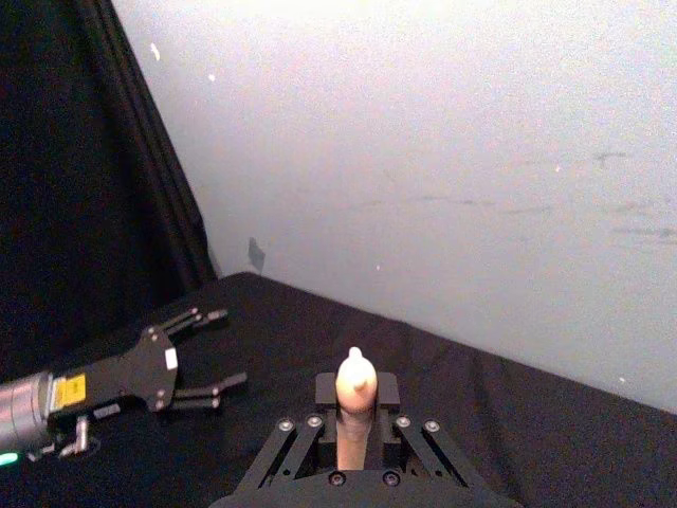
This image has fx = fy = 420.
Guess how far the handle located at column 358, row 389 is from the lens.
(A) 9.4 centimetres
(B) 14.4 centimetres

B

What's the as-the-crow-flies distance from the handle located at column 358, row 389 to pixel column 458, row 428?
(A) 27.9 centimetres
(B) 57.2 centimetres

A

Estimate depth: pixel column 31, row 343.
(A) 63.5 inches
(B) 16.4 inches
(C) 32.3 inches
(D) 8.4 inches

C

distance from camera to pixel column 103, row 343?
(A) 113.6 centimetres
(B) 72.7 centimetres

B

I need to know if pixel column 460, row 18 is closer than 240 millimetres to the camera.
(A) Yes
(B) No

B

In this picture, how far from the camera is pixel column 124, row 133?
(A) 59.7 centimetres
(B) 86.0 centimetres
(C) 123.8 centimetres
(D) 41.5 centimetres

B

